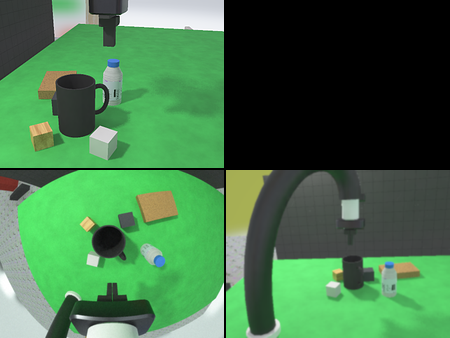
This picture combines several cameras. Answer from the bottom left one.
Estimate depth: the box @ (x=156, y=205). It's about 0.243 m away.
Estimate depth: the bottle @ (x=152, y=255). It's about 0.229 m away.
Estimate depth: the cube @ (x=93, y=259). It's about 0.296 m away.
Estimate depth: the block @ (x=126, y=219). It's about 0.249 m away.
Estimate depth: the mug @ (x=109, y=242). It's about 0.311 m away.
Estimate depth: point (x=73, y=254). It's about 0.334 m away.
